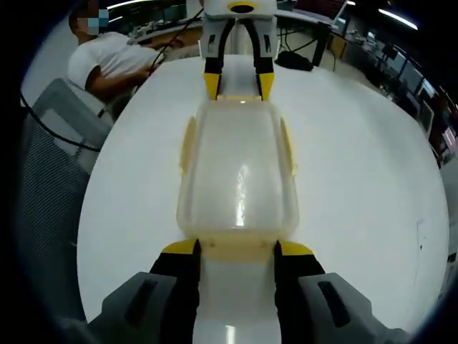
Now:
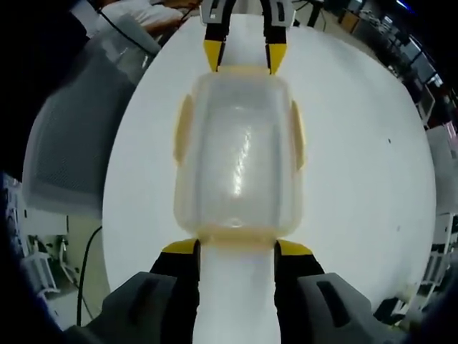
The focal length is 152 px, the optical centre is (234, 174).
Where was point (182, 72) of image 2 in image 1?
[124, 220]
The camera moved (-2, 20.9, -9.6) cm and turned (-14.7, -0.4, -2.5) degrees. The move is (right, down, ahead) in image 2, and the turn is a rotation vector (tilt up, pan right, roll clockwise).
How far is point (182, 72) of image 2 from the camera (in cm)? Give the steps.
Same point in image 1: (124, 220)
Lens distortion: too large to triangulate
Estimated depth ≈ 23.3 cm
